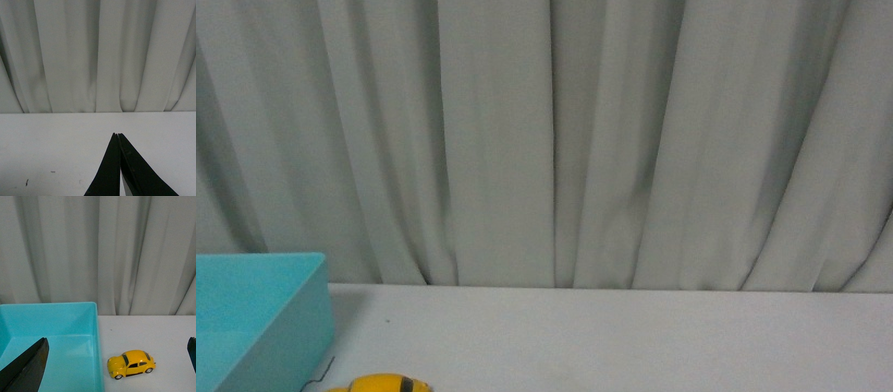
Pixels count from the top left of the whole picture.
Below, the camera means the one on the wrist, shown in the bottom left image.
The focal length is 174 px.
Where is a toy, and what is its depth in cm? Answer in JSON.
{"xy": [131, 363], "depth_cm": 36.0}
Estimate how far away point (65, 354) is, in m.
0.424
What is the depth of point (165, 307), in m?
0.559
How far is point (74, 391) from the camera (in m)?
0.341
